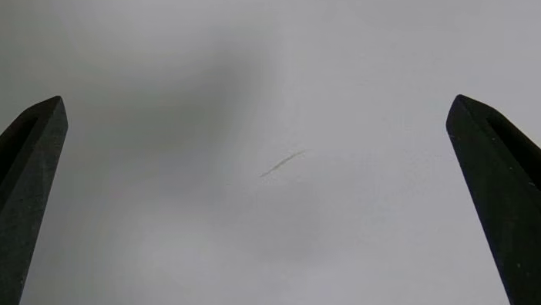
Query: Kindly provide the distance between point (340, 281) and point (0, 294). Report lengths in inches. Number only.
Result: 7.4
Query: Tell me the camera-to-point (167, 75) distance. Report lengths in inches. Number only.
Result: 8.9
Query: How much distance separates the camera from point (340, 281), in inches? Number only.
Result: 9.7
